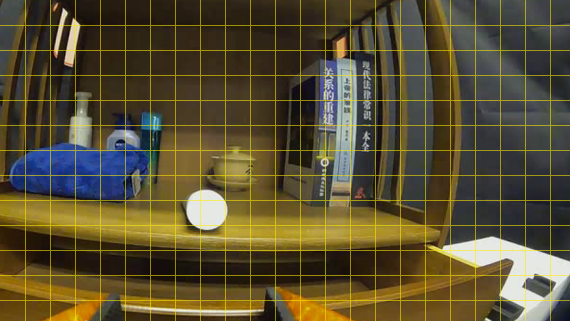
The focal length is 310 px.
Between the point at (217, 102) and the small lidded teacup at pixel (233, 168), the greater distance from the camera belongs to the point at (217, 102).
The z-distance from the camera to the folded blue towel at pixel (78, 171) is 13.0 inches.
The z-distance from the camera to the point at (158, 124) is 21.7 inches.
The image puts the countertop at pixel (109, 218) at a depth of 11.2 inches.
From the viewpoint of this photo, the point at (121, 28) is 22.5 inches away.
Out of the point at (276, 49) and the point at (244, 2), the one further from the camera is the point at (276, 49).
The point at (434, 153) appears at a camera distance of 15.0 inches.
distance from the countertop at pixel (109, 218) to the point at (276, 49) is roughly 22.2 inches
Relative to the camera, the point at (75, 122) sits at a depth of 19.7 inches.
